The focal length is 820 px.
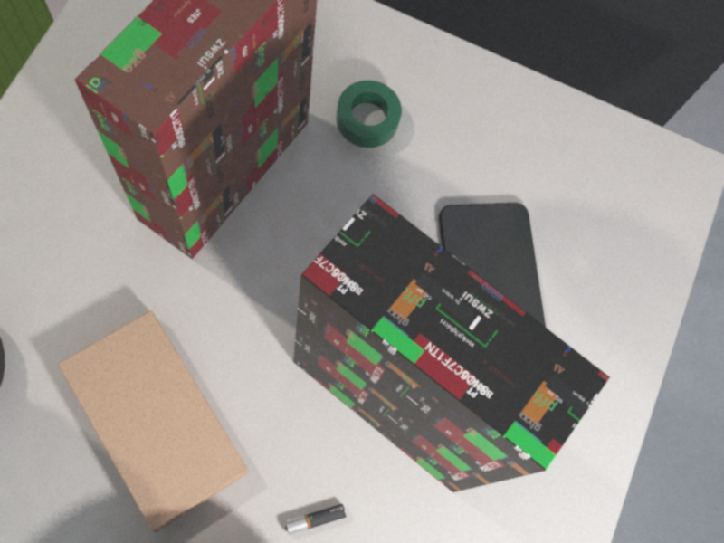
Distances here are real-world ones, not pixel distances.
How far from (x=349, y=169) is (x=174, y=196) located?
199mm

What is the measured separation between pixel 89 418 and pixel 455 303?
1.017 ft

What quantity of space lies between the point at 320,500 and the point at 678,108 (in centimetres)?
72.5

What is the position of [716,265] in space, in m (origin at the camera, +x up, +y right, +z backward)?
(0.011, 0.678, -1.562)

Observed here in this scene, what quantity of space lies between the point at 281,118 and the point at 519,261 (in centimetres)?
22.8

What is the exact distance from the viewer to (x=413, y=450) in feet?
1.951

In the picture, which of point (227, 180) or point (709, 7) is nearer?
point (227, 180)

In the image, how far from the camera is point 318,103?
2.340ft

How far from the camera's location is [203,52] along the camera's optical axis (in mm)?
471

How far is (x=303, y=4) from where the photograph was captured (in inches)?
20.73

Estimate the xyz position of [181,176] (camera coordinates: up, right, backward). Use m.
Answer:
(0.061, -0.117, -0.527)

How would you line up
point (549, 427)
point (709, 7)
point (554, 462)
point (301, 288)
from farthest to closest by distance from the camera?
point (709, 7), point (554, 462), point (301, 288), point (549, 427)

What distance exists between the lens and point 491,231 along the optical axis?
2.242 ft

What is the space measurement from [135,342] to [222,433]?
95mm

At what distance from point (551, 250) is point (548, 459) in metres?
0.314

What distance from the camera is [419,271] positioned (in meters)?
0.431

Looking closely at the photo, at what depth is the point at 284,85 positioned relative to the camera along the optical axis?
592 mm

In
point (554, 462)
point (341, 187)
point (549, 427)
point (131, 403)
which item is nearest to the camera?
point (549, 427)

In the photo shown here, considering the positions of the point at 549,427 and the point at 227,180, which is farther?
the point at 227,180

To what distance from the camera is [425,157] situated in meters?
0.707

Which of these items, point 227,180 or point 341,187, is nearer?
point 227,180

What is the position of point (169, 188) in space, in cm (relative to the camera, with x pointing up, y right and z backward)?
(5.3, -12.3, -52.3)

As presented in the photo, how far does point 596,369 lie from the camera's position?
424 mm
